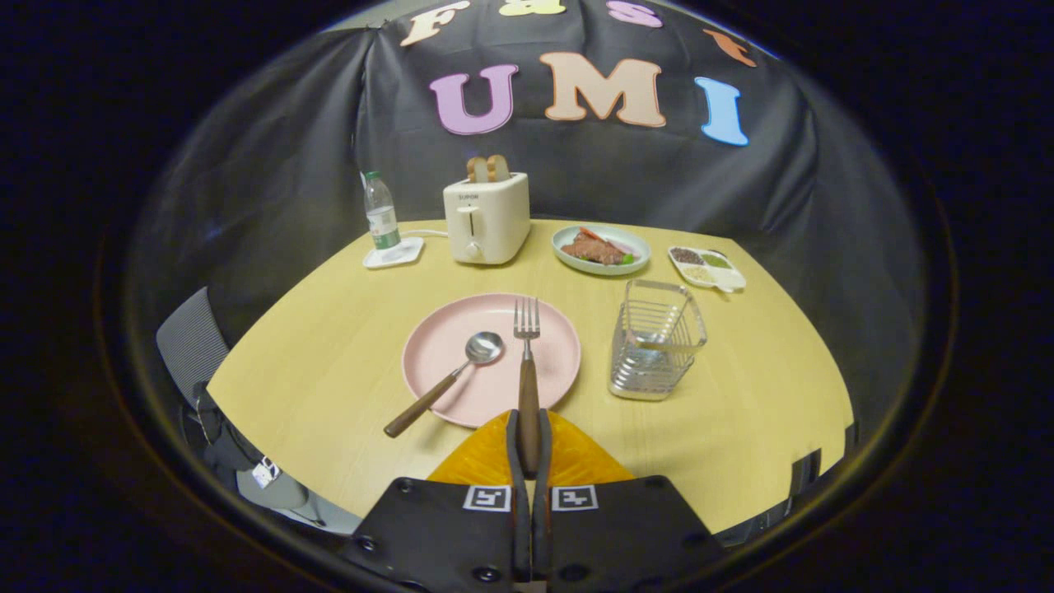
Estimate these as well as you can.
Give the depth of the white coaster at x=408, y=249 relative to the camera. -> Roughly 57.7 centimetres.
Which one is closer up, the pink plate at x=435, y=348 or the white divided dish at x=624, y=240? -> The pink plate.
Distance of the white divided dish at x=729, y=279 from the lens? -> Roughly 44.1 centimetres.
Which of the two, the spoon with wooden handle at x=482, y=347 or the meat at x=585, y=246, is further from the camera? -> The meat.
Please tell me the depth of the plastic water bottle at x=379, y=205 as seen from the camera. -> Roughly 45.6 centimetres.
